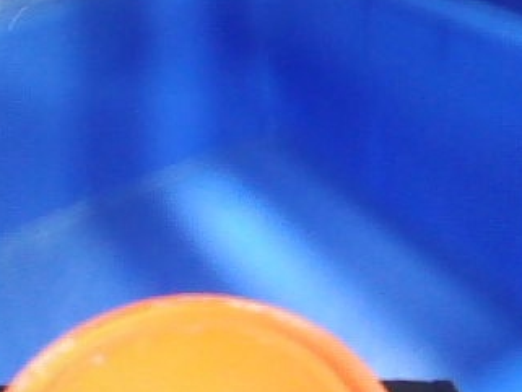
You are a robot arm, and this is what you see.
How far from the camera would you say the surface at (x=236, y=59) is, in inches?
approximately 23.9 in
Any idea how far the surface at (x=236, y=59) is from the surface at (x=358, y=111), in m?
approximately 0.105 m
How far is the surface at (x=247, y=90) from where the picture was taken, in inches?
approximately 24.6 in
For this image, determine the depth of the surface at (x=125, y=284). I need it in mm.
approximately 548 mm
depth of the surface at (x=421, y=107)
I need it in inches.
approximately 19.9 in
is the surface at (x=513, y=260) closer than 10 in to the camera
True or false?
false
